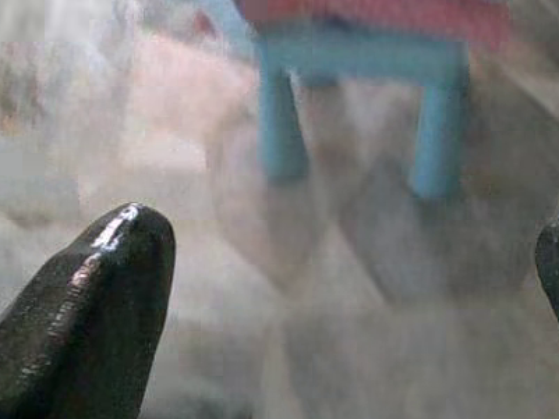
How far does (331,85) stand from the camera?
1125 mm

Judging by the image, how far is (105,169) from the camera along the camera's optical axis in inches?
42.68

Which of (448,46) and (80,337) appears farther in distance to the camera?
(448,46)

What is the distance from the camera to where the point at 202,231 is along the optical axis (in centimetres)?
97.3

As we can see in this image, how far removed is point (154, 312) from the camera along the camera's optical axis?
91 mm

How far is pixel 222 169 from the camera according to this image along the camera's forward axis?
3.429ft

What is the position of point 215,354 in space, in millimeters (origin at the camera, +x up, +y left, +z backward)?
(-213, 93, -856)

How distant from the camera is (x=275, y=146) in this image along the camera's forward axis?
948 mm

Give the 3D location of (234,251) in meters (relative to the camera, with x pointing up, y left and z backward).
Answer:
(-0.068, 0.071, -0.944)

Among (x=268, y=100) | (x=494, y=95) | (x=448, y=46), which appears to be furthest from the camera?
(x=494, y=95)

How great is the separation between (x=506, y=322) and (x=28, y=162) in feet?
2.96

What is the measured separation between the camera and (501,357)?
0.80m

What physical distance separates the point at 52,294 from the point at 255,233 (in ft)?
2.91

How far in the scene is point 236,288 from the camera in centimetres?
90.8

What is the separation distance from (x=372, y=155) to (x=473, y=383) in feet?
1.38

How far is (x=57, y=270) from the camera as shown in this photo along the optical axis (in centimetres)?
8.0

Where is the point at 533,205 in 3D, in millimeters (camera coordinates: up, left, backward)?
(7, -415, -913)

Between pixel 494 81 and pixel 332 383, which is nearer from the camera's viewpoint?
pixel 332 383

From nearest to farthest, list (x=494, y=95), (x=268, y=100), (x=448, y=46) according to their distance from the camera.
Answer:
1. (x=448, y=46)
2. (x=268, y=100)
3. (x=494, y=95)

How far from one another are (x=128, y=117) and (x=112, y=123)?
0.112 feet

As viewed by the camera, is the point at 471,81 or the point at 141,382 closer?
the point at 141,382

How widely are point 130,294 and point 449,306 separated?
82.7 cm

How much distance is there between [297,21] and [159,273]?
2.407 feet
